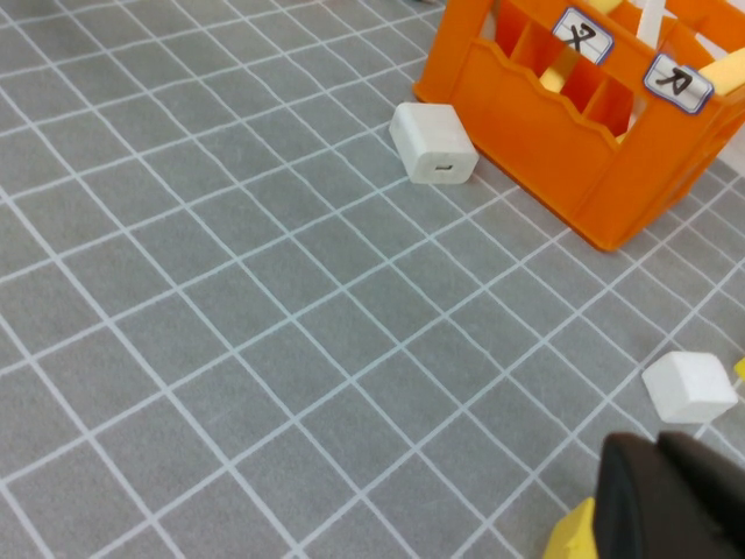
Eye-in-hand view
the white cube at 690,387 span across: 45 millimetres
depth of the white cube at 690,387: 396 millimetres
